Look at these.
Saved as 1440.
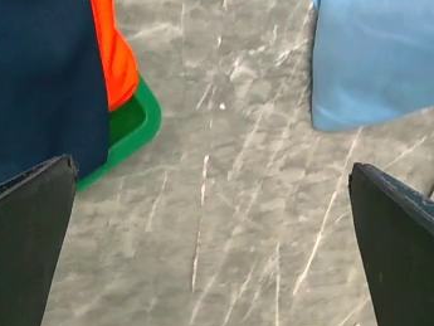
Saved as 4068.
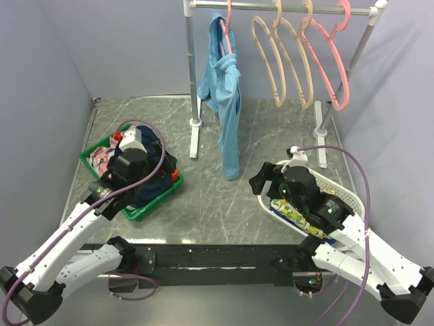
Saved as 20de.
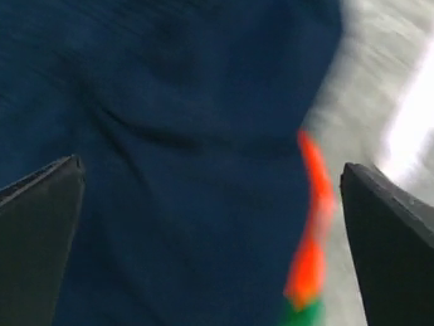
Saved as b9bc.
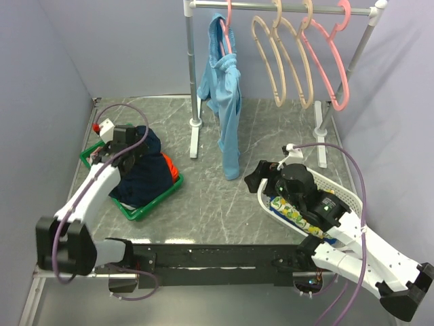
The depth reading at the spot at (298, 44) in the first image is 44.3 centimetres.
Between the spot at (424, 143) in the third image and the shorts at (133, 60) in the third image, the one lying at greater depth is the spot at (424, 143) in the third image.
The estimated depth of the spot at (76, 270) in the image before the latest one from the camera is 21.3 centimetres.
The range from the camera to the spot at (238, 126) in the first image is 41.3 centimetres.
